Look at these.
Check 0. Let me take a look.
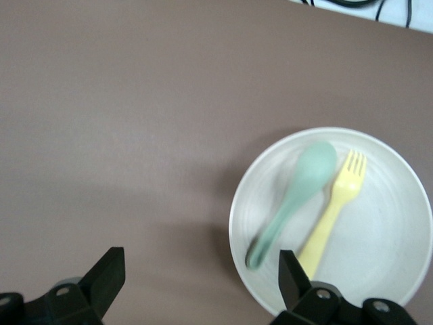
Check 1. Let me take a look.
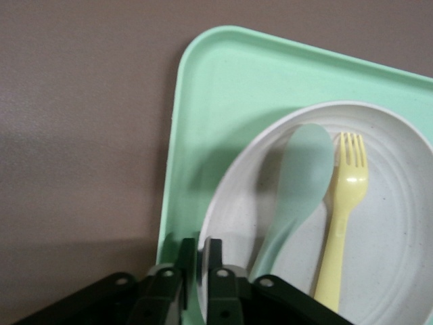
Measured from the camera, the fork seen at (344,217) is 18.8cm away.
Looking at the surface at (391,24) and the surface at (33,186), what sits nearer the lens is the surface at (33,186).
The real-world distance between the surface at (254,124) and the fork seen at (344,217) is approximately 9.4cm.
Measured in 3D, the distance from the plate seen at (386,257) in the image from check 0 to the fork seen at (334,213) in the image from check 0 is 7.2cm.
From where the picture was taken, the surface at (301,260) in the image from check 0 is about 27.4cm away.
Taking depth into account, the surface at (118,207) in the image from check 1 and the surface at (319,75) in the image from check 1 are 16.0cm apart.
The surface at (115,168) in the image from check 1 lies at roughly 15.7cm from the camera.
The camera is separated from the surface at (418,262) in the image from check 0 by 25.9cm.
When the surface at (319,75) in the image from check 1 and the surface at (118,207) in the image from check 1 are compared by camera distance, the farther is the surface at (319,75) in the image from check 1.
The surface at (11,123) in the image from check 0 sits 29.0cm from the camera.
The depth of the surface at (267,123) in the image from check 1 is 17.5cm.
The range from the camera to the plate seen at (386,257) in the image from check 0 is 27.2cm.
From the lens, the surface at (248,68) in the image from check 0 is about 28.9cm away.
